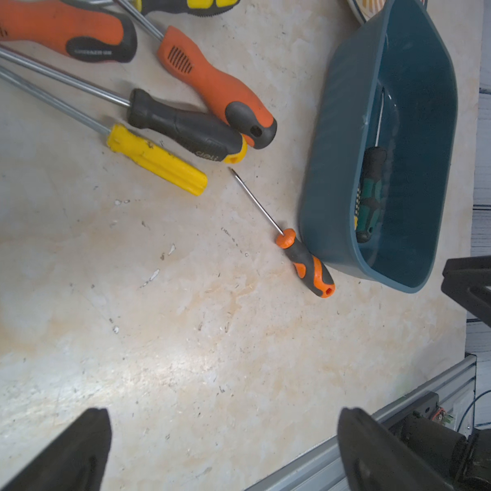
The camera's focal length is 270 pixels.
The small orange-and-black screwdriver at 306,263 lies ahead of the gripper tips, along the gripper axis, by 160 mm.
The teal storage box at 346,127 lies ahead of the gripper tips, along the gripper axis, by 191 mm.
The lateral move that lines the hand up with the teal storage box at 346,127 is 111 mm right.
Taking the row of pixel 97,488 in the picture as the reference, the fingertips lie above it.
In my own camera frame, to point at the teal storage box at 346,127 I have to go up.
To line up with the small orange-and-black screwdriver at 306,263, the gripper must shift right.
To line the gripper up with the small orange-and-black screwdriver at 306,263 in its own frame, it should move 84 mm right and 30 mm down.
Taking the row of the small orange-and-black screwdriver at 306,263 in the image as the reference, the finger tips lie below it.
